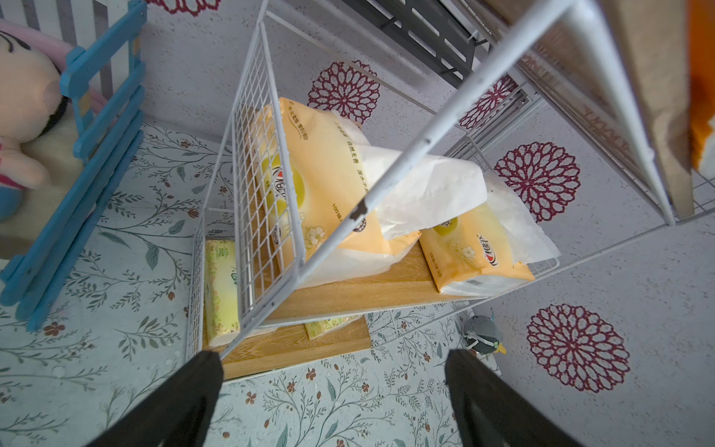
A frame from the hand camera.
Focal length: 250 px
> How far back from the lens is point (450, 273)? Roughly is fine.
23cm.
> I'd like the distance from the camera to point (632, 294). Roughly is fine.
53cm.
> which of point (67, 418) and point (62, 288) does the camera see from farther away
Point (62, 288).
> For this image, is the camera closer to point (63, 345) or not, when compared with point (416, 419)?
Yes.
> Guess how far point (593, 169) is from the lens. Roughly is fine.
58cm.
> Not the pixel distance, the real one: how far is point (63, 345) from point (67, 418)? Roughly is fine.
7cm.
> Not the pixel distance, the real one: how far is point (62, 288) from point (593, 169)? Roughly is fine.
98cm.
